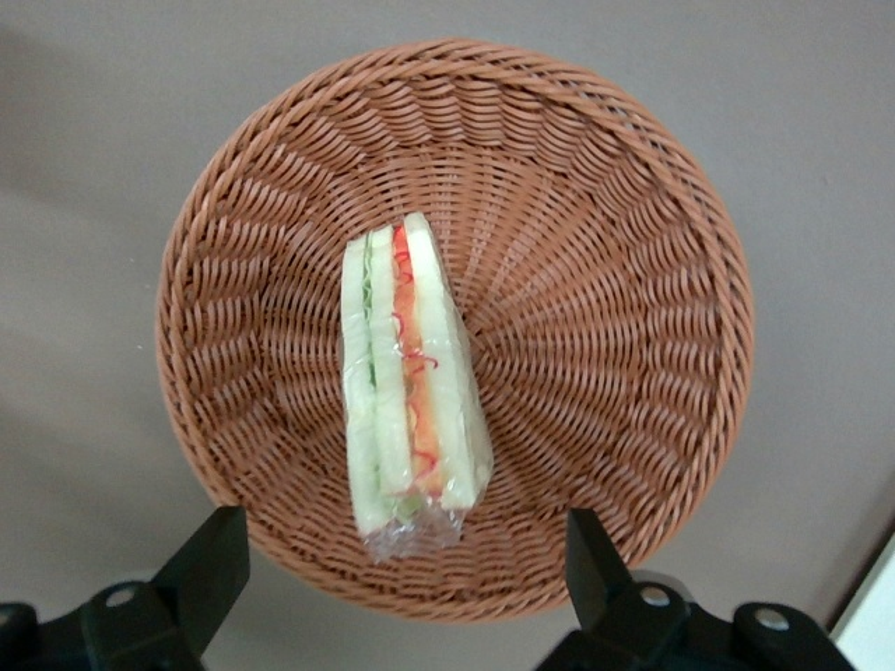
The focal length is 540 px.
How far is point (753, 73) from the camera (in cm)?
28.1
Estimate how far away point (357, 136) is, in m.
0.270
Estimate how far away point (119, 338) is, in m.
0.329
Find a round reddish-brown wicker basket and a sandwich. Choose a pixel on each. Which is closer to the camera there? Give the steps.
Round reddish-brown wicker basket: pixel (616, 280), depth ≈ 29.2 cm
Sandwich: pixel (406, 406), depth ≈ 21.8 cm
Depths: 21.8 < 29.2
Answer: sandwich
